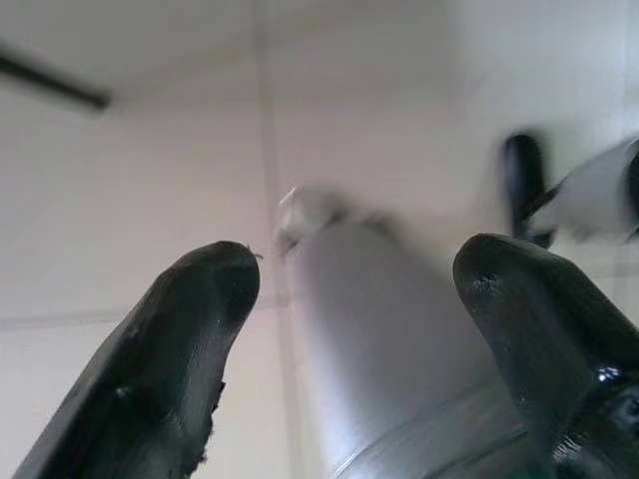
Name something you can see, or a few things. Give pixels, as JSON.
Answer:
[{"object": "silver robot limb", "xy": [388, 349]}]

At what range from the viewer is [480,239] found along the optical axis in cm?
9.6

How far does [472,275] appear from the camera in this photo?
0.294 ft

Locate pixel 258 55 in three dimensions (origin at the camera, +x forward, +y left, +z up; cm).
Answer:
(64.6, 10.6, 29.0)

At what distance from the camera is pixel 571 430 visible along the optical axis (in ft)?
0.206

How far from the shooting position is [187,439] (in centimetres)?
6.7

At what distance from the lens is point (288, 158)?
0.637m

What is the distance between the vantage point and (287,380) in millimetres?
691

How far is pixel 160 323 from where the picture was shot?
0.066 m

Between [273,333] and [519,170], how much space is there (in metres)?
0.474

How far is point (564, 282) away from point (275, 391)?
68.5cm

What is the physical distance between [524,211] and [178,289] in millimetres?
646

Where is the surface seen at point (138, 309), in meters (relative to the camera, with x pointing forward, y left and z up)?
(0.069, 0.032, -0.013)

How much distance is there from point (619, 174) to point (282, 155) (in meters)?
0.437

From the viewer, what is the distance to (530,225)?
0.613m
